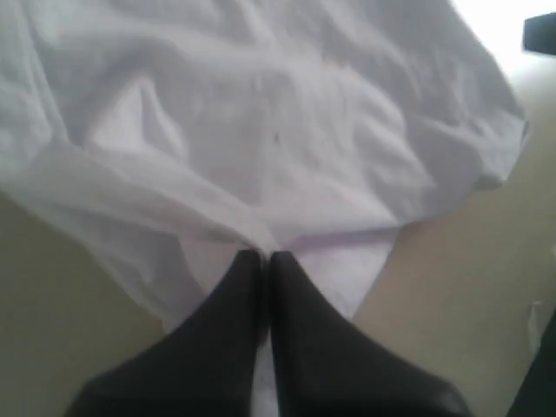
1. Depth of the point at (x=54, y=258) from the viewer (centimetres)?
About 18.8 cm
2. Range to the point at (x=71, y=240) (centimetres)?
About 19.3 cm
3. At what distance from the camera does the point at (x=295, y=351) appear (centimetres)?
About 6.9 cm
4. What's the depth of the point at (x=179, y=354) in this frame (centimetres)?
About 6.5 cm
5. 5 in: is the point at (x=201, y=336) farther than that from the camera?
No
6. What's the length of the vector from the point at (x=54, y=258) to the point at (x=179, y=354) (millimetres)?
About 148 mm
